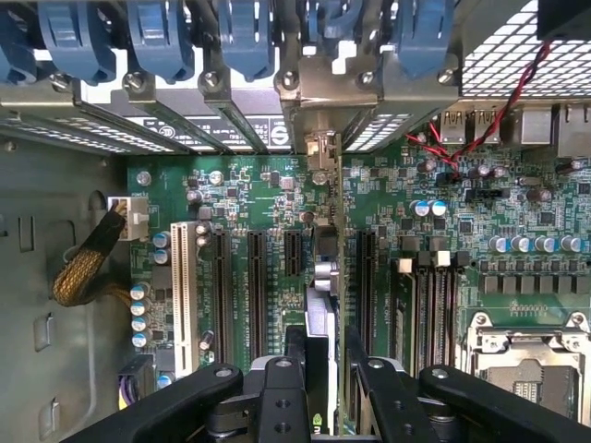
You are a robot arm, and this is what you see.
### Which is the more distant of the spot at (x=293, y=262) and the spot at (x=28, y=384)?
spot at (x=293, y=262)

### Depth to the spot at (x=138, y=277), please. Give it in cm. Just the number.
20.8

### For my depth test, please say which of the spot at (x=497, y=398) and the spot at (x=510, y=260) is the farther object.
spot at (x=510, y=260)

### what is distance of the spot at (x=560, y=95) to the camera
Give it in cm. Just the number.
16.2

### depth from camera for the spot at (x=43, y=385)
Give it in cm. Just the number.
15.2

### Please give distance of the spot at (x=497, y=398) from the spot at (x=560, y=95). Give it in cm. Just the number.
14.0

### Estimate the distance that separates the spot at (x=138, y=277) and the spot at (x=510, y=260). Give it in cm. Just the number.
21.3

